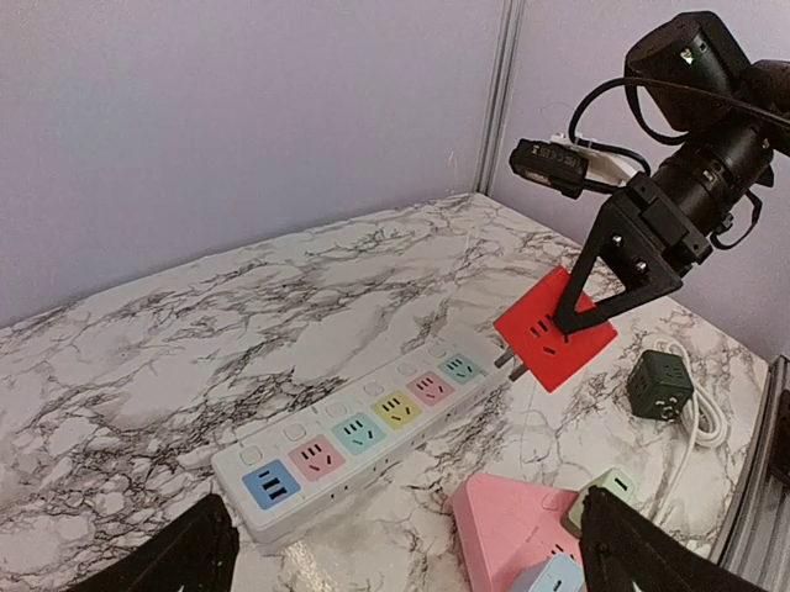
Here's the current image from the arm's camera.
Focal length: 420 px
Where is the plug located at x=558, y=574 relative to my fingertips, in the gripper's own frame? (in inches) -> 3.6 in to the right / 5.5 in down / 2.1 in forward
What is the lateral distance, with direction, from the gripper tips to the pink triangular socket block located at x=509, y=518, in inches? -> 2.9 in to the right
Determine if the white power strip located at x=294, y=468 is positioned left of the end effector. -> Yes
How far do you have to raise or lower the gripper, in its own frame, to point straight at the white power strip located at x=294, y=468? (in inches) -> 5.9 in down
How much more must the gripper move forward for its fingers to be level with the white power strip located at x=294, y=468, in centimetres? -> 15.3 cm
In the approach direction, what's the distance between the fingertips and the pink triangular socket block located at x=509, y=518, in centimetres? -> 11.4 cm
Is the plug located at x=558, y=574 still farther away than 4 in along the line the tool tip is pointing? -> No
